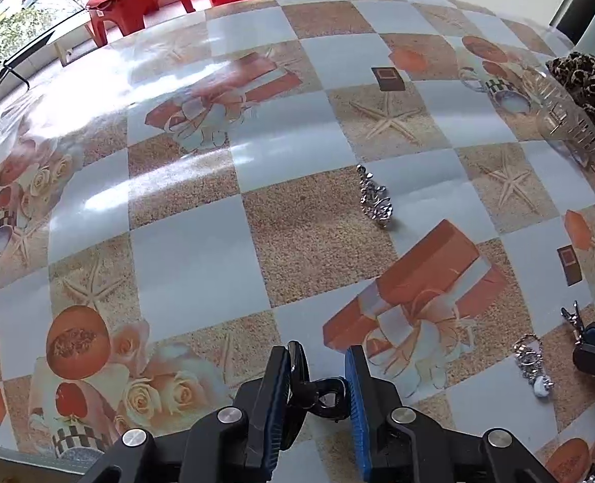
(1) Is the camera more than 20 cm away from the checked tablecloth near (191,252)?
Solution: No
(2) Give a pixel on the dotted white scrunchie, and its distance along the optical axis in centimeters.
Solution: I'd need a view that shows the dotted white scrunchie, and this one doesn't.
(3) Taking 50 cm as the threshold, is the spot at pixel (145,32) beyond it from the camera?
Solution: No
